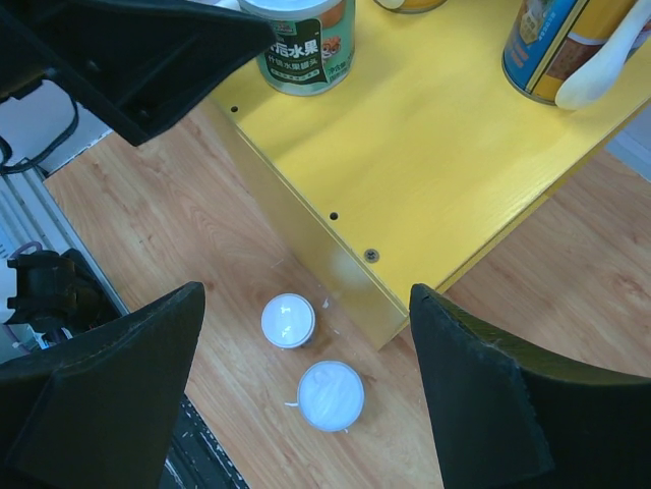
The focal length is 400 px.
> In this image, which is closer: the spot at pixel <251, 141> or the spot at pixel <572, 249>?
The spot at pixel <251, 141>
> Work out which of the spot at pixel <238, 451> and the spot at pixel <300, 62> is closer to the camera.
The spot at pixel <300, 62>
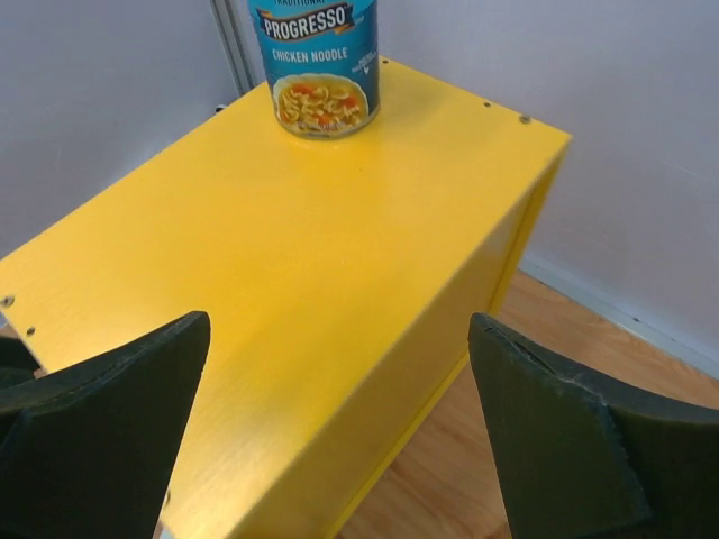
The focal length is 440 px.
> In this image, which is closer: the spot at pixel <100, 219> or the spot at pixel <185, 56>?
The spot at pixel <100, 219>
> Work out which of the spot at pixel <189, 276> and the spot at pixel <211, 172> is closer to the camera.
The spot at pixel <189, 276>
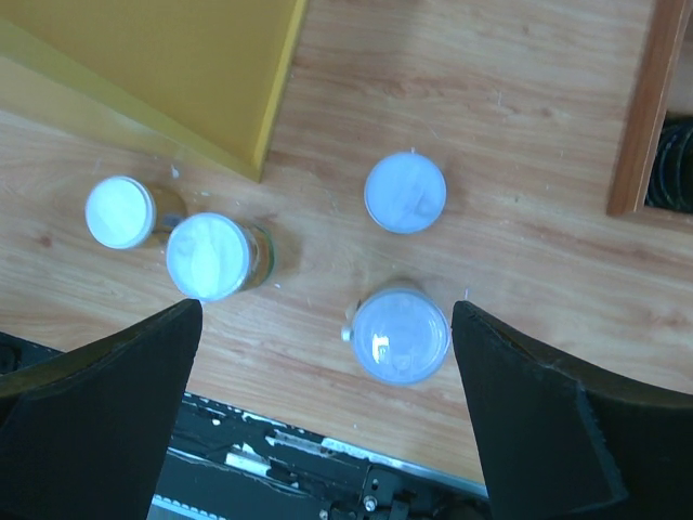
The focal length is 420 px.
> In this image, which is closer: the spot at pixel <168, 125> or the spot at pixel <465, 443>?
The spot at pixel <168, 125>
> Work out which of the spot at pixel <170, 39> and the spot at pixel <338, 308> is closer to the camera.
The spot at pixel <170, 39>
